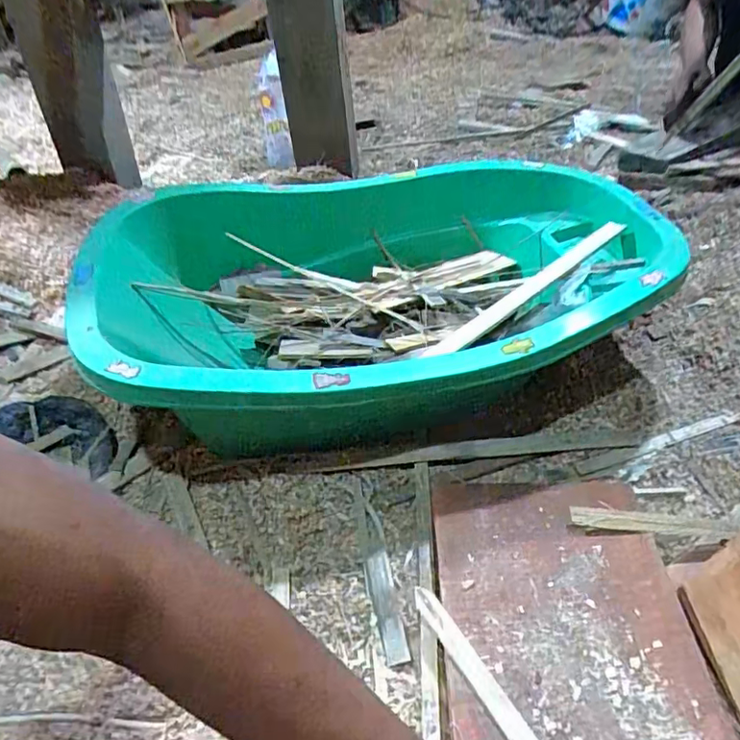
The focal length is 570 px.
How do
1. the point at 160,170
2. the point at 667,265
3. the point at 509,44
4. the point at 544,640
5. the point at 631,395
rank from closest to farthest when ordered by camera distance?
the point at 544,640 < the point at 667,265 < the point at 631,395 < the point at 160,170 < the point at 509,44

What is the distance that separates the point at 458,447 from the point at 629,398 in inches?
9.18

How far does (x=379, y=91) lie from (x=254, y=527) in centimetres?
173.3

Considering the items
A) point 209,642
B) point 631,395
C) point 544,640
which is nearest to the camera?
point 209,642

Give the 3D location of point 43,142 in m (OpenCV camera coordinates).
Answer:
(-0.868, -0.605, 1.513)

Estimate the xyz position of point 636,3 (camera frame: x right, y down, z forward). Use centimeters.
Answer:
(104.0, -143.0, 221.8)

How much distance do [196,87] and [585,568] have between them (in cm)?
182.5

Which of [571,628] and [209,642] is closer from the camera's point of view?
[209,642]

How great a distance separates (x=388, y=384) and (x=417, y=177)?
0.41 m

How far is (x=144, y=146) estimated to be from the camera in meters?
1.50

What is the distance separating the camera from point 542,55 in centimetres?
233.4

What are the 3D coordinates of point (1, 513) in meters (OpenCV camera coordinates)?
(-0.135, 0.053, 0.208)

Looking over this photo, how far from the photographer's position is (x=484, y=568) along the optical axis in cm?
51.0

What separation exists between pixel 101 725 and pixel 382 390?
1.184 ft

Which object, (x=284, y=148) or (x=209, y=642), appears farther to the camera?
(x=284, y=148)

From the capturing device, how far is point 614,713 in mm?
421

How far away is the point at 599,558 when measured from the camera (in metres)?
0.52

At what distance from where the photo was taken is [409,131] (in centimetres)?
151.6

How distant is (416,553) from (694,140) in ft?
3.89

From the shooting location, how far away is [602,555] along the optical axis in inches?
20.36

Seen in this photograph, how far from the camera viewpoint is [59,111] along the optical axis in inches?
41.11

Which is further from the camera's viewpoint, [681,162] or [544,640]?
[681,162]

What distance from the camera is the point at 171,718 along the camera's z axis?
458mm
